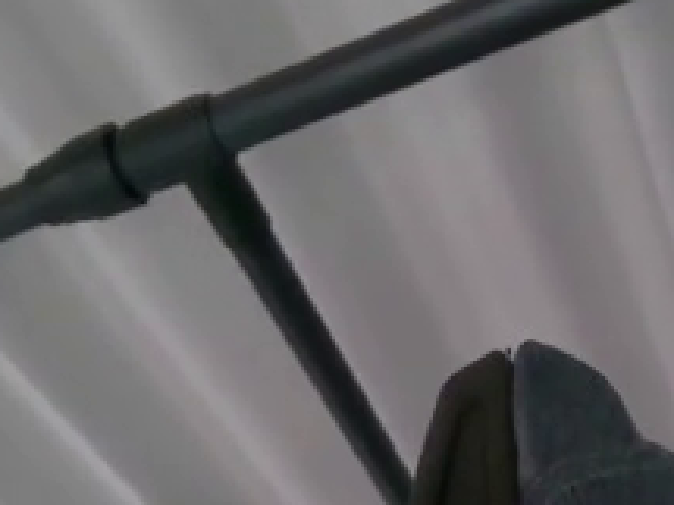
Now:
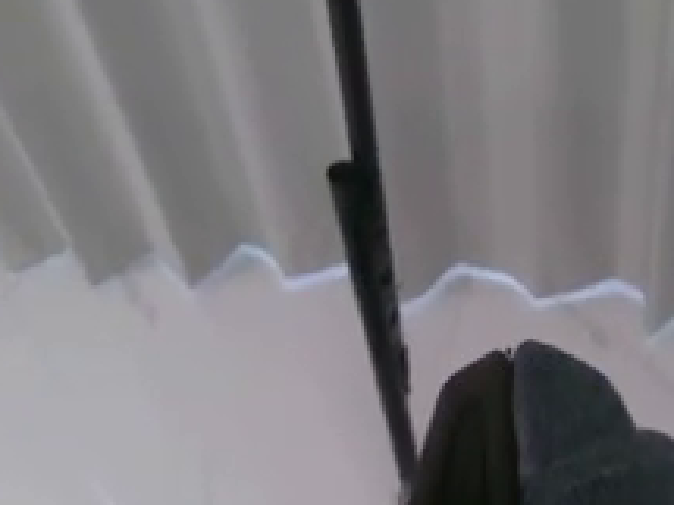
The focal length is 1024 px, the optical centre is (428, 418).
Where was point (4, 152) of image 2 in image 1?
out of view
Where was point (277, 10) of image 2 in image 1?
[283, 380]
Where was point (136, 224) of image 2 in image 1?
out of view
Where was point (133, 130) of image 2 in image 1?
out of view
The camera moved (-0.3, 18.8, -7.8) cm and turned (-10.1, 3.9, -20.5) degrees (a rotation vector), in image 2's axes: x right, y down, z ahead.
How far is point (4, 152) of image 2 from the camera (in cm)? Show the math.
In image 1: out of view, so can't triangulate
Estimated depth ≈ 159.8 cm
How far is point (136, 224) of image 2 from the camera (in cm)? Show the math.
In image 1: out of view, so can't triangulate
Estimated depth ≈ 170.9 cm
